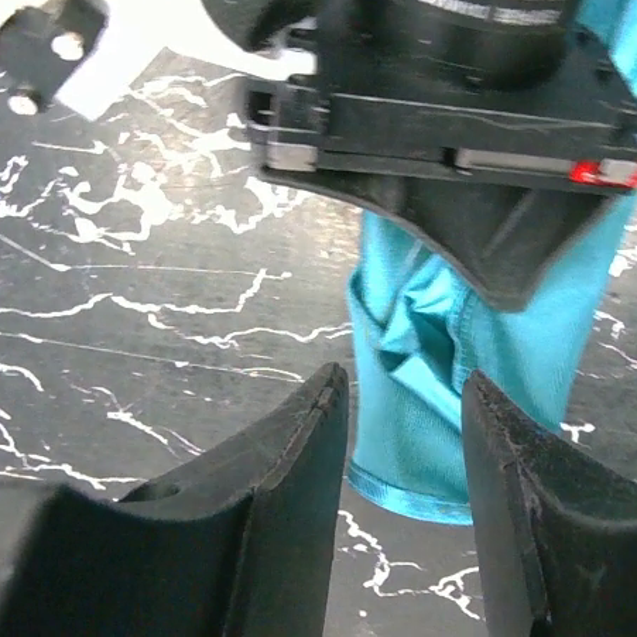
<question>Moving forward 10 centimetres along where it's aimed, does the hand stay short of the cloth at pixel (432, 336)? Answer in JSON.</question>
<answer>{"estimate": false}</answer>
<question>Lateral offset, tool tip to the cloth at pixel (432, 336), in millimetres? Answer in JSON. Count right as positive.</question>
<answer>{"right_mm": 11}</answer>
